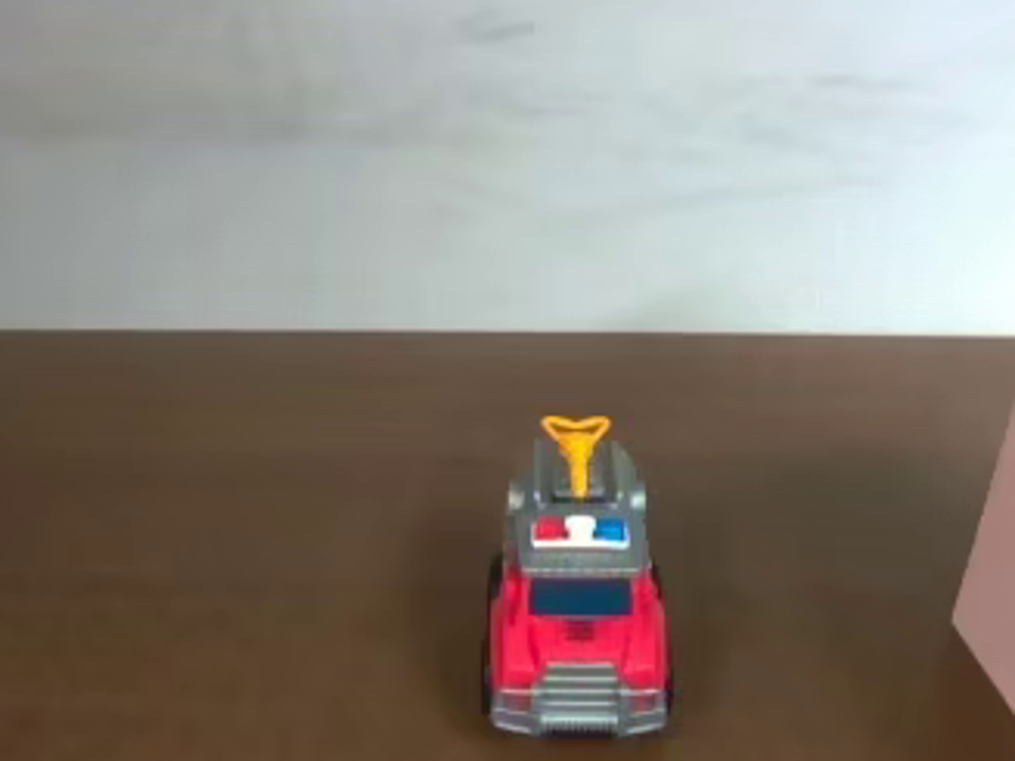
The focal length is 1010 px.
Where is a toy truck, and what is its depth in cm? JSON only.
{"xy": [578, 653], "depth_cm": 32.4}
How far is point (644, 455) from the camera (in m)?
0.501
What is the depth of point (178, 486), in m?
0.481
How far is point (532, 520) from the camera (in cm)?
32.9
